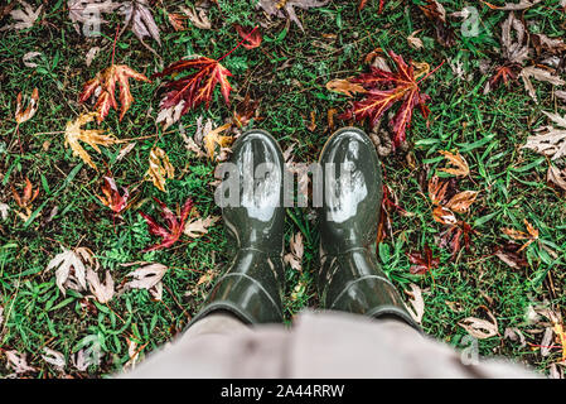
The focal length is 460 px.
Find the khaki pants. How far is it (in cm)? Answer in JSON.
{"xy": [313, 354], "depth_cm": 41.2}
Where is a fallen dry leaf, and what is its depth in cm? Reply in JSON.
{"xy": [190, 87], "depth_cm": 77.4}
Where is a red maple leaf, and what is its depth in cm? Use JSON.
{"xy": [390, 96], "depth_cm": 76.8}
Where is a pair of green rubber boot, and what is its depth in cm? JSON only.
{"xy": [338, 234], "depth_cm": 74.7}
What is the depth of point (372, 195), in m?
0.76
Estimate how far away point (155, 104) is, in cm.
78.8
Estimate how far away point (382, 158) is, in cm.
79.8
